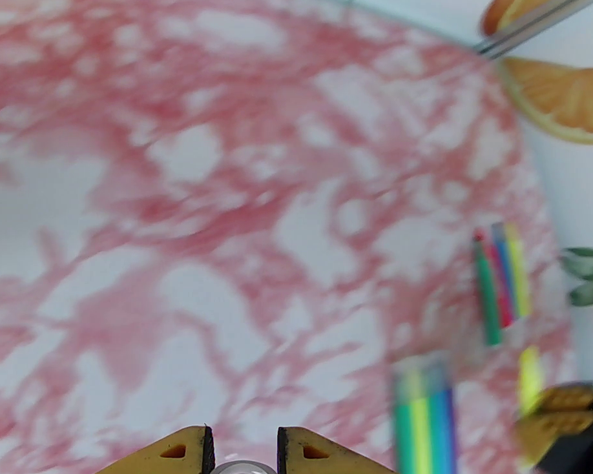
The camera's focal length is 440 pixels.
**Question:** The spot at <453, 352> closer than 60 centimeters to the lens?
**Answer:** Yes.

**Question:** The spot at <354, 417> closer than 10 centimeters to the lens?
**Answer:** No.

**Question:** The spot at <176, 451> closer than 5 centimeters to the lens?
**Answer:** No.

